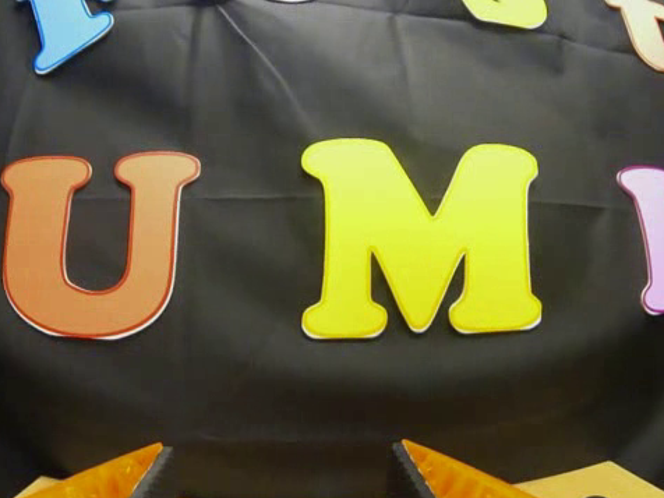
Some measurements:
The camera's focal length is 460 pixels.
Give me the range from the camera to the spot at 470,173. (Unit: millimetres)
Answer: 644 mm.
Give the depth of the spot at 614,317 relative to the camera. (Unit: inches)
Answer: 25.6 in.
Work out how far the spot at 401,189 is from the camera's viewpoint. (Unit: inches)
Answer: 24.9 in.
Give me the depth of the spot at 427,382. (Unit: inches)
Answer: 23.9 in.
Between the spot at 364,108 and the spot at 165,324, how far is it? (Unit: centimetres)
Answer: 46.7 cm.
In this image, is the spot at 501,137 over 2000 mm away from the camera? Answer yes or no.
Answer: No.
